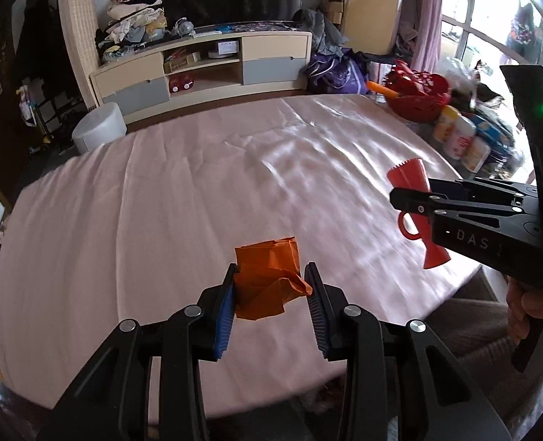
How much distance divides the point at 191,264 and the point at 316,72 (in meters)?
1.550

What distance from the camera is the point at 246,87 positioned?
1315 mm

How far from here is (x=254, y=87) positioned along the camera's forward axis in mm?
1327

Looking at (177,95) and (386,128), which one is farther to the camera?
(177,95)

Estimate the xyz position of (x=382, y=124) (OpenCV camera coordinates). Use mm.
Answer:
(253, -217, 426)

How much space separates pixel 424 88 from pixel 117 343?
0.731 meters

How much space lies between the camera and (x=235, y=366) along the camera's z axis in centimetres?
17.6

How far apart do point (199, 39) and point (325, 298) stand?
1521 mm

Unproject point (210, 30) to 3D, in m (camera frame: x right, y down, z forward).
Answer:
(-0.429, -1.303, 1.069)

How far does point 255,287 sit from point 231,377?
0.140m

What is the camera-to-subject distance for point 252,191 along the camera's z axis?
0.303 m

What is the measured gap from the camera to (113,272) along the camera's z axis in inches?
8.71

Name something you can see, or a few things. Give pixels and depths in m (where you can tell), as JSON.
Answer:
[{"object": "window", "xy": [489, 50]}, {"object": "pink tablecloth", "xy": [172, 198], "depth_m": 0.292}, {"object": "orange paper wad", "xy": [269, 281], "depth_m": 0.099}]

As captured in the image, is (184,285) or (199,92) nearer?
(184,285)

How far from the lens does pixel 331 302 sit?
0.082 meters

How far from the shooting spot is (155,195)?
295 millimetres

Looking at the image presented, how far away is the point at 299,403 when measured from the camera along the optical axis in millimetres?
165

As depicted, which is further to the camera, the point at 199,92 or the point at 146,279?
the point at 199,92
